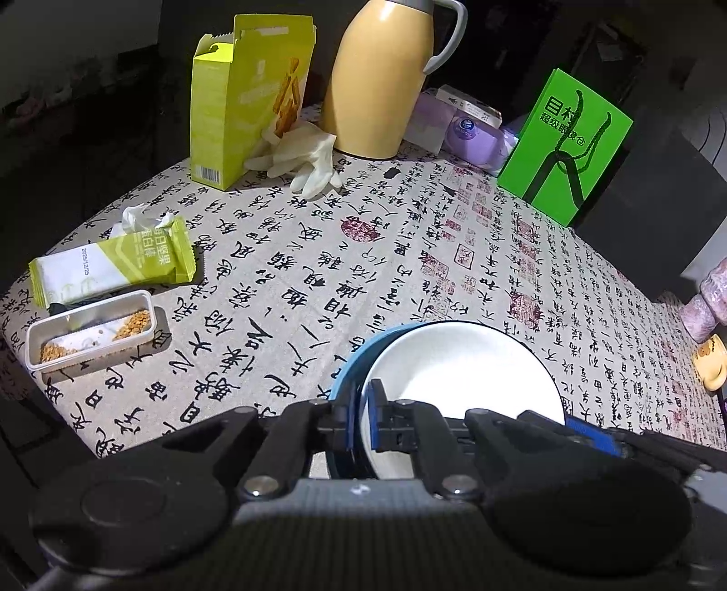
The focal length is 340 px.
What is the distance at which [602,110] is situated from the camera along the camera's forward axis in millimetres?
427

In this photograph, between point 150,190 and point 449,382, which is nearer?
point 449,382

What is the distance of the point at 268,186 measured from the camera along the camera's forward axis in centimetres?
38.4

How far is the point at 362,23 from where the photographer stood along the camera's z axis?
0.360 metres

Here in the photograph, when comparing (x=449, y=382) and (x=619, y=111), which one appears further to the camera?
(x=619, y=111)

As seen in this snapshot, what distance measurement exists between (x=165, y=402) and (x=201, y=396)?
0.028 meters

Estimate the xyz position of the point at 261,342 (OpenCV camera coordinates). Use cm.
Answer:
(-7.7, 3.1, 25.4)

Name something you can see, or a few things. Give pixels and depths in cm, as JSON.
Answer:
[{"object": "green-and-white snack wrapper", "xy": [118, 266], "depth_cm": 22.3}, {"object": "bench", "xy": [317, 254], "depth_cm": 33.3}]

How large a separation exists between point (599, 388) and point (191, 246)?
0.481 m

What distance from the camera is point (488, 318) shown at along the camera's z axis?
34.7 cm

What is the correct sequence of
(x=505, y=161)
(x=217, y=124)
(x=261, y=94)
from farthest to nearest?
(x=505, y=161), (x=261, y=94), (x=217, y=124)

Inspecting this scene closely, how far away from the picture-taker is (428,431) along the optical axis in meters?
0.085

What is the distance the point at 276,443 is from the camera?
76 millimetres

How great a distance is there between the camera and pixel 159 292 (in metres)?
0.252

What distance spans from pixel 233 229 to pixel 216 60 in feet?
0.582

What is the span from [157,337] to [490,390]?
0.239 meters

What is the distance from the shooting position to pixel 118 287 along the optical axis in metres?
0.221

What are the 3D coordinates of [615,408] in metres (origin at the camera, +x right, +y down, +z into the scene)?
(0.313, 0.130, 0.318)
